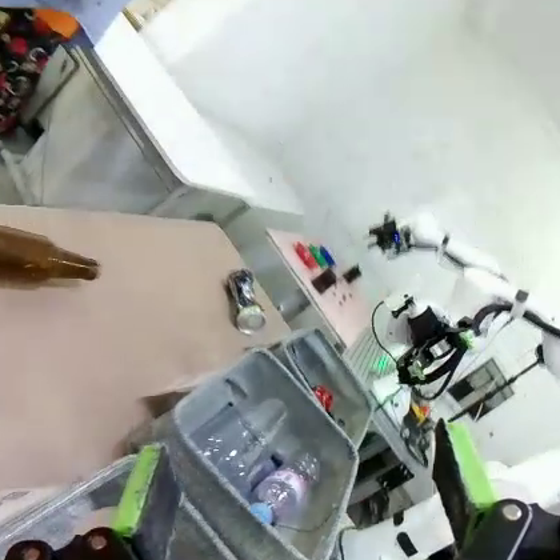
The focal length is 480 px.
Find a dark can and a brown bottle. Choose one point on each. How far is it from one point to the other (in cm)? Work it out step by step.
Dark can: pixel (244, 300), depth ≈ 91.1 cm
Brown bottle: pixel (20, 254), depth ≈ 43.8 cm
Difference in the image plane ≈ 19.6 cm
Depth difference = 91.1 - 43.8 = 47.3 cm
Total distance = √(difference in the image plane² + depth difference²) = √(19.6² + 47.3²) = 51.2 cm
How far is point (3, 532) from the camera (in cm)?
23.0
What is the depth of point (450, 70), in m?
2.979
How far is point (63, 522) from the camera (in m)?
0.342
